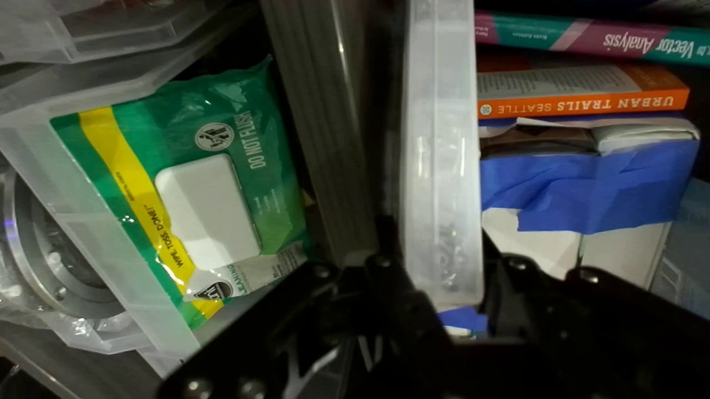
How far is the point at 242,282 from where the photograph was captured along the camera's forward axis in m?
0.421

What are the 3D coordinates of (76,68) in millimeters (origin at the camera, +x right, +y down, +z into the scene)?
(-185, -87, 270)

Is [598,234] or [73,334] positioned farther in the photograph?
[73,334]

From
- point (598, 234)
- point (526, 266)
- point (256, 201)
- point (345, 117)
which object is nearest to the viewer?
point (526, 266)

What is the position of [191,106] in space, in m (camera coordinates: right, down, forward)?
(-0.123, -0.070, 0.304)

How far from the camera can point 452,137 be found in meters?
0.145

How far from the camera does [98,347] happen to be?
43.7 centimetres

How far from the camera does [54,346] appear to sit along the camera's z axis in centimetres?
45.0

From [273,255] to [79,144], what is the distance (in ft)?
0.628

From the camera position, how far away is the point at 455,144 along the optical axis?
0.144m

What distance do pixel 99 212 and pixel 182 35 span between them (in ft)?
0.457

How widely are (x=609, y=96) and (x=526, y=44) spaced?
70 millimetres

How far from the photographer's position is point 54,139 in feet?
0.843

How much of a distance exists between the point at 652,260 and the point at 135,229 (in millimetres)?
405

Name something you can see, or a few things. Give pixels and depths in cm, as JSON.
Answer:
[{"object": "dark shelf board", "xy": [328, 127], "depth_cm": 16.2}, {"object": "long translucent plastic box", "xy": [441, 154], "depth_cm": 14.3}, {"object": "green wipes pack", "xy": [211, 188], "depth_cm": 34.1}]

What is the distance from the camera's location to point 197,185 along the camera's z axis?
0.336m

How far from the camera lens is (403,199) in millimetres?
141

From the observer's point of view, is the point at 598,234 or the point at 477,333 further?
the point at 477,333
